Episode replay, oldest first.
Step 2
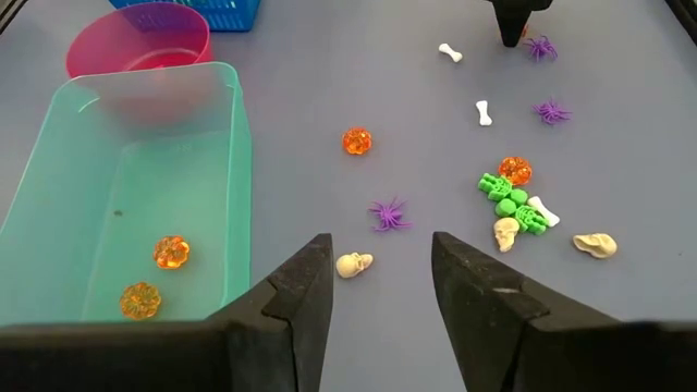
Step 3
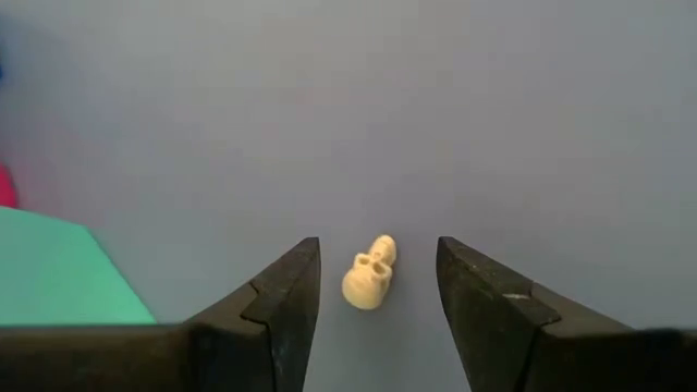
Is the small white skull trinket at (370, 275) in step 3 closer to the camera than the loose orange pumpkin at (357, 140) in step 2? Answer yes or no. Yes
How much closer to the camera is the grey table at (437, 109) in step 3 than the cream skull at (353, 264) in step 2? 10.3cm
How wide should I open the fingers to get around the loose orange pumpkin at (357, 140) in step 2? Approximately 2.4cm
